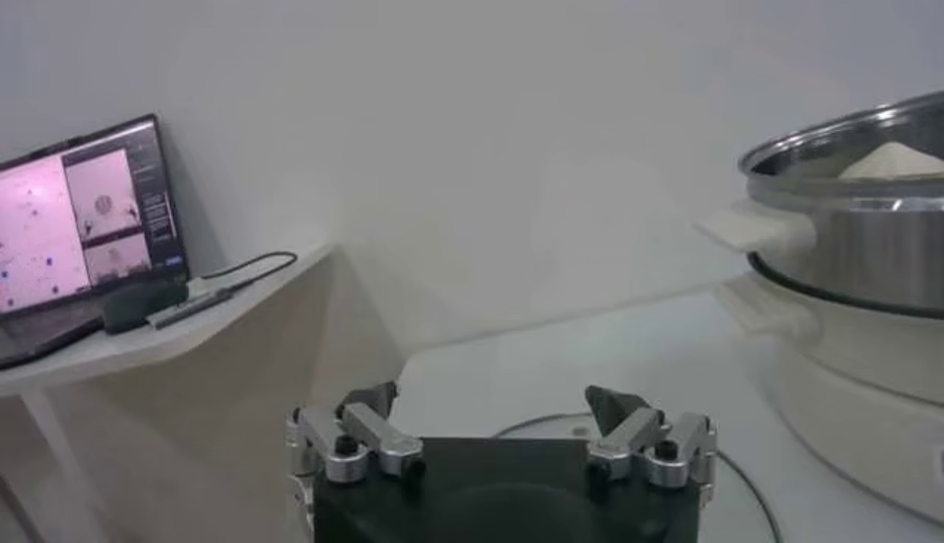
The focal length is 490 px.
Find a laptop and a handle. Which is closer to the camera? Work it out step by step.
Laptop: at (90, 232), depth ≈ 76.3 cm
Handle: at (752, 226), depth ≈ 31.5 cm
Compare the depths: 31.5 < 76.3
Closer: handle
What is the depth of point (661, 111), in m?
0.63
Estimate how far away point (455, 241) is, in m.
0.73
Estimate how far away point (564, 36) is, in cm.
62.6
